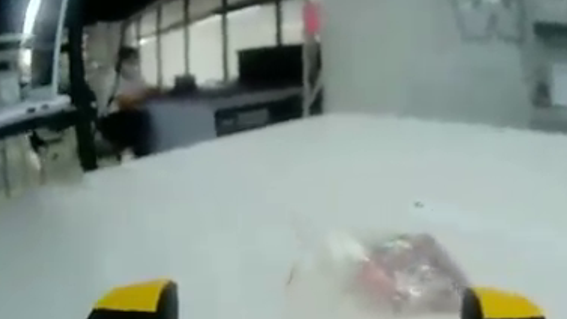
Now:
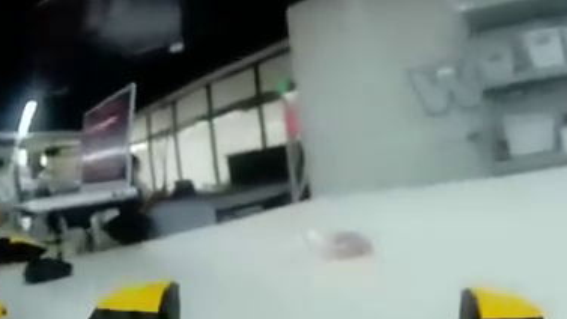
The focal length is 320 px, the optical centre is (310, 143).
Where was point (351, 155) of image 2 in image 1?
[374, 66]
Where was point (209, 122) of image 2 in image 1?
[223, 16]
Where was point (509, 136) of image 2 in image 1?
[552, 81]
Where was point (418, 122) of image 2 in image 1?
[454, 43]
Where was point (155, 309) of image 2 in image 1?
on the gripper
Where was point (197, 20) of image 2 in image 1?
out of view
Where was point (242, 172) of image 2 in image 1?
[252, 70]
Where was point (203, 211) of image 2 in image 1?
[203, 115]
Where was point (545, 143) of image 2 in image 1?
out of view
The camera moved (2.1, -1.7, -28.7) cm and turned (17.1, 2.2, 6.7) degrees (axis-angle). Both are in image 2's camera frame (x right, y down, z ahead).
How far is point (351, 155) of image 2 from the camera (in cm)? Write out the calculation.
Same point in image 1: (374, 66)
Lens distortion: small
Without the rotation = (374, 66) rotated by (-17.1, -2.2, -6.7) degrees = (356, 157)
Shift in x = 356 - 351 = 5 px, too small to triangulate
Estimated depth ≈ 296.4 cm
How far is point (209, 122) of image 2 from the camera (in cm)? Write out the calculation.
Same point in image 1: (223, 16)
Lens distortion: too large to triangulate
Estimated depth ≈ 454.1 cm
